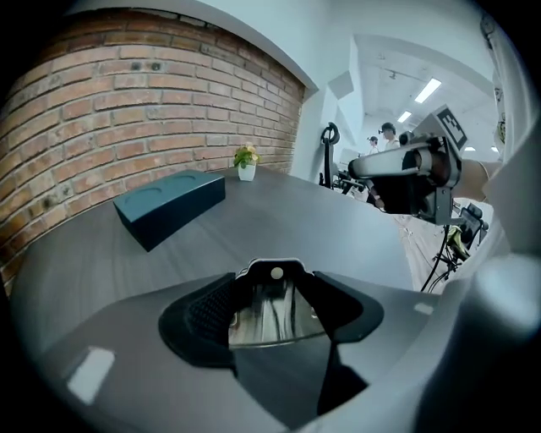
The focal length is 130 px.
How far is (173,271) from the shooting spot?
15.3cm

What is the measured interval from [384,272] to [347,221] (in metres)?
0.175

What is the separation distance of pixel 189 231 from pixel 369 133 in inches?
212.23

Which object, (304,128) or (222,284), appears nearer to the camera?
(222,284)

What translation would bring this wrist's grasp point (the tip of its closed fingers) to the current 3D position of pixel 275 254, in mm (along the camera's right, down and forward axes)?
(-1, 16, 103)

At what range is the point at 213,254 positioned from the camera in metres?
0.192

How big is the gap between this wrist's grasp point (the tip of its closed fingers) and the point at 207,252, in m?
0.142

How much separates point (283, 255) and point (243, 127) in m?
0.663

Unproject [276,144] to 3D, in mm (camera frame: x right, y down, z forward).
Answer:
(41, -506, 859)

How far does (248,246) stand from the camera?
0.219m

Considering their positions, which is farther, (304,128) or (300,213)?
(304,128)

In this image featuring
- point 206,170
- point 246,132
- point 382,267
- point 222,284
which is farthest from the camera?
point 246,132

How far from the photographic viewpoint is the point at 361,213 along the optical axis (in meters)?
0.391

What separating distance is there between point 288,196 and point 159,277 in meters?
0.389

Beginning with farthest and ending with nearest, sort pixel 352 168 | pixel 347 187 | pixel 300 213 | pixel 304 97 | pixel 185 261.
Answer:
1. pixel 347 187
2. pixel 304 97
3. pixel 300 213
4. pixel 185 261
5. pixel 352 168

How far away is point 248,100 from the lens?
0.519m

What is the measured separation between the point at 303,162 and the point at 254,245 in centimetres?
106.3

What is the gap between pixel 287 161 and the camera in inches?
42.47

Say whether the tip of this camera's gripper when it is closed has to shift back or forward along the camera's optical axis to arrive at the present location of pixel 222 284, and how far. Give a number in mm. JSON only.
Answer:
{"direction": "back", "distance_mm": 39}

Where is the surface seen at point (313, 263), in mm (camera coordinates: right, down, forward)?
(72, 85, 204)

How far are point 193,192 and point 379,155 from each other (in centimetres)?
30.3

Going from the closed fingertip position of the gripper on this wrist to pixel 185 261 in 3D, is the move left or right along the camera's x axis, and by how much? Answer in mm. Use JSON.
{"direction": "left", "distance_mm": 141}

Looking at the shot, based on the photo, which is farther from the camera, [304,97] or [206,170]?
[304,97]

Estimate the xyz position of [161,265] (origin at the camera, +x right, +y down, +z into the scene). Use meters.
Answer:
(-0.170, 0.080, 0.153)

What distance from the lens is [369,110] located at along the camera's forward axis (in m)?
2.902

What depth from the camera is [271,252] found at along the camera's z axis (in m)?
0.215

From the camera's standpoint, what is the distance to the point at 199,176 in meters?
0.301
